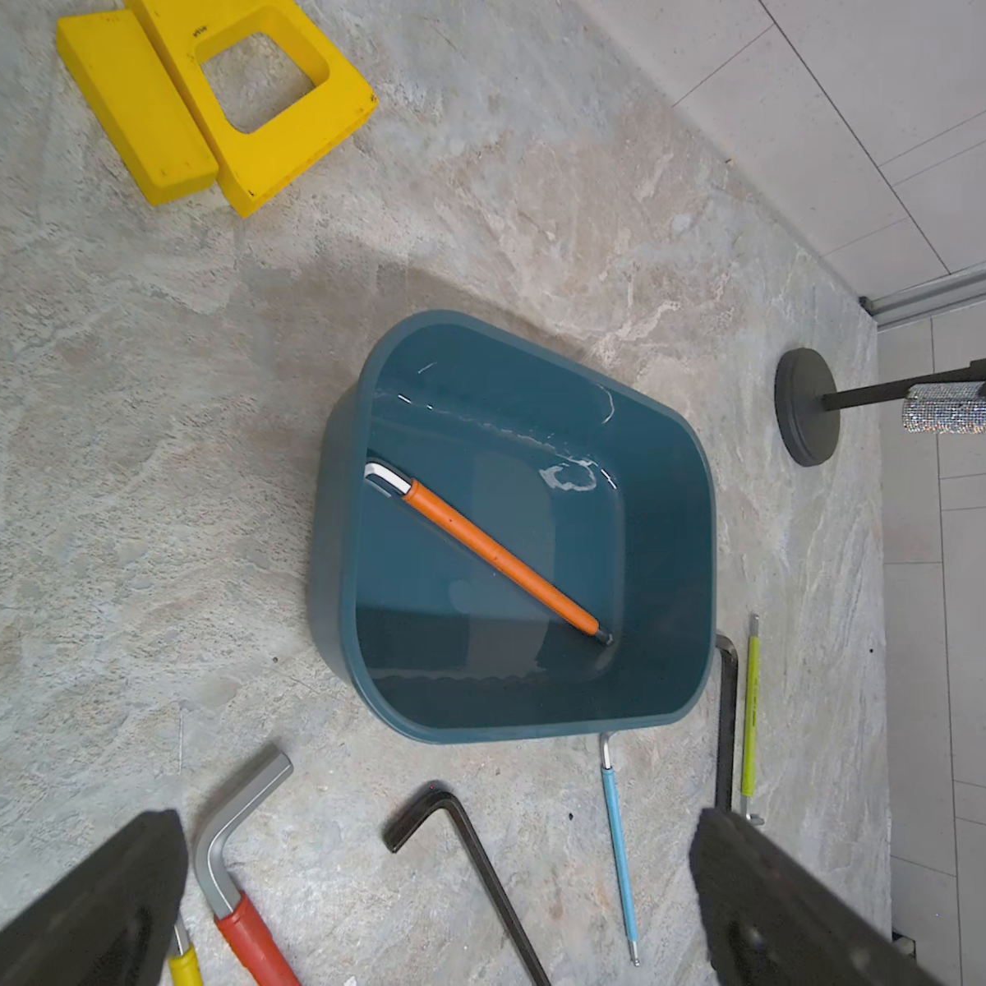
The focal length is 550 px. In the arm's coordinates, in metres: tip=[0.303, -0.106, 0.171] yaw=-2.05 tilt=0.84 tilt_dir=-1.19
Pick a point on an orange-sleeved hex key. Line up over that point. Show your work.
Orange-sleeved hex key: at (411, 490)
Where the gripper would land: (210, 696)
Gap right in the picture: about 0.084 m
Gap up in the picture: about 0.084 m
Picture right, in the arm's axes = (cos(yaw), sin(yaw)) = (cos(-2.05), sin(-2.05)) = (-0.461, -0.887)
Picture up, in the arm's axes = (-sin(yaw), cos(yaw)) = (0.887, -0.461)
Move = gap right * picture right + gap up * picture up = 0.084 * (-0.461, -0.887) + 0.084 * (0.887, -0.461) = (0.036, -0.113) m
Goal = tip + move = (0.303, -0.106) + (0.036, -0.113) = (0.339, -0.219) m
Length of the move = sqrt(0.036^2 + (-0.113)^2) = 0.119 m
Lined up to begin with (within 0.02 m)? 0.119 >= 0.02, so no
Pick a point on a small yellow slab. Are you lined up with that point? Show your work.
Small yellow slab: at (110, 56)
Where the gripper would land: (210, 696)
Gap right in the picture: about -0.051 m
Gap up in the picture: about 0.226 m
Picture right, in the arm's axes = (cos(yaw), sin(yaw)) = (cos(-2.05), sin(-2.05)) = (-0.461, -0.887)
Picture up, in the arm's axes = (-sin(yaw), cos(yaw)) = (0.887, -0.461)
Move = gap right * picture right + gap up * picture up = -0.051 * (-0.461, -0.887) + 0.226 * (0.887, -0.461) = (0.224, -0.059) m
Goal = tip + move = (0.303, -0.106) + (0.224, -0.059) = (0.527, -0.165) m
Length of the move = sqrt(0.224^2 + (-0.059)^2) = 0.232 m
Lined up (within 0.02 m)? 0.232 >= 0.02, so no
